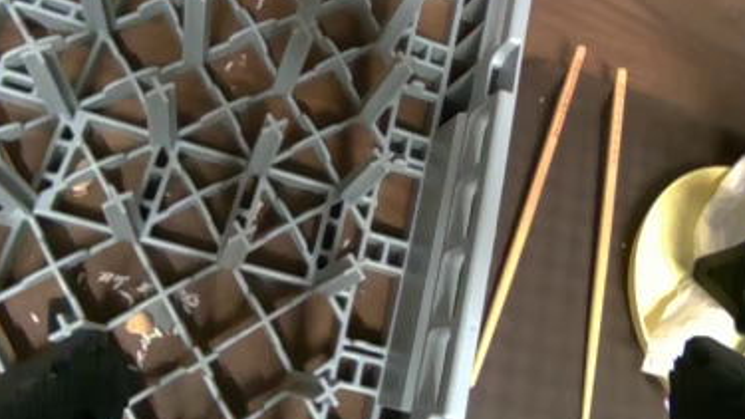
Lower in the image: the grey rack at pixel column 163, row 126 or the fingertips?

The fingertips

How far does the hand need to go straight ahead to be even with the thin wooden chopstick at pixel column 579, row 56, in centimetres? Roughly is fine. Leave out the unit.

37

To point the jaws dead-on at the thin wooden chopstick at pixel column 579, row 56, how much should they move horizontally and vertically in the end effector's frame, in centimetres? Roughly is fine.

right by 13 and down by 8

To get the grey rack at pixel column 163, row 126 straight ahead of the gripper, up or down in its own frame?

down

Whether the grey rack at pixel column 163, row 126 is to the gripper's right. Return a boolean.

False

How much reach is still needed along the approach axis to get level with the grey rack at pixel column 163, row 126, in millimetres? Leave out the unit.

219

